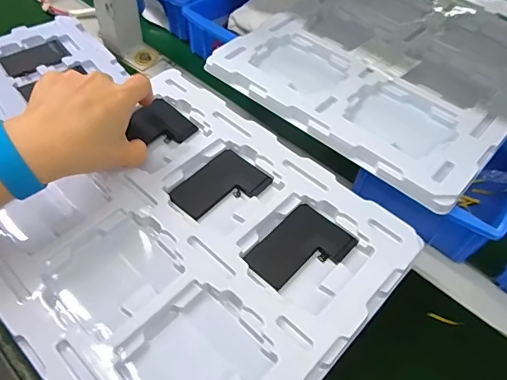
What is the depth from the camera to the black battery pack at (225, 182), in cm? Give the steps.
Opposite edges: (186, 214), (252, 164)
Physical size parallel to the image plane: about 7.5 cm
Size in the image = sqrt((252 - 186)^2 + (214 - 164)^2) = 83 px
Focal length: about 410 px
Depth = focal length * physical size / size in the image = 410 * 7.5 / 83 = 37.0 cm
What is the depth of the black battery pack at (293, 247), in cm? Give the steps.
Opposite edges: (267, 283), (333, 222)
Physical size parallel to the image plane: about 7.3 cm
Size in the image = sqrt((333 - 267)^2 + (283 - 222)^2) = 90 px
Depth = focal length * physical size / size in the image = 410 * 7.3 / 90 = 33.3 cm
